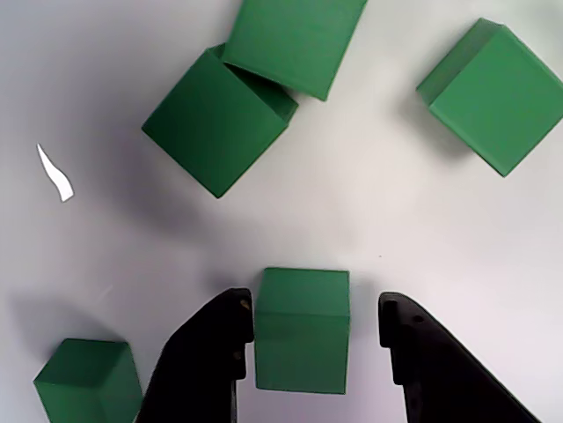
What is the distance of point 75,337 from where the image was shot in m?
0.126

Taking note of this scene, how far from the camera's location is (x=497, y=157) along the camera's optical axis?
83 millimetres

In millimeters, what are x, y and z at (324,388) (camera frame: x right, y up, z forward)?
(2, -40, 102)

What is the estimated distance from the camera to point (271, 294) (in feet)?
0.343

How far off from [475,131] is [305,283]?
5.2cm

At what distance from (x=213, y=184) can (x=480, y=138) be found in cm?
4.9

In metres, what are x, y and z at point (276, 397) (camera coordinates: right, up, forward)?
(-0.012, -0.057, 0.137)

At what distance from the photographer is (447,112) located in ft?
0.268

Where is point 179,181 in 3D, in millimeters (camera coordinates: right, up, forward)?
(-31, 6, 105)

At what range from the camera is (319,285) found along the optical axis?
0.109m

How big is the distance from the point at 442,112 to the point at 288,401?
0.099m

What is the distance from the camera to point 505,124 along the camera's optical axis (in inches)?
3.18

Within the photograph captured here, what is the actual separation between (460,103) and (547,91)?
0.018 meters

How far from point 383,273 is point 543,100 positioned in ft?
0.190

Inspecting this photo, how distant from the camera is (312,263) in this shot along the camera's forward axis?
0.115 metres

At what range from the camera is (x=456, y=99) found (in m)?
0.081

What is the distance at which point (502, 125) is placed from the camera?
0.266ft

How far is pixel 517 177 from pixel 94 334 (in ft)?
0.404
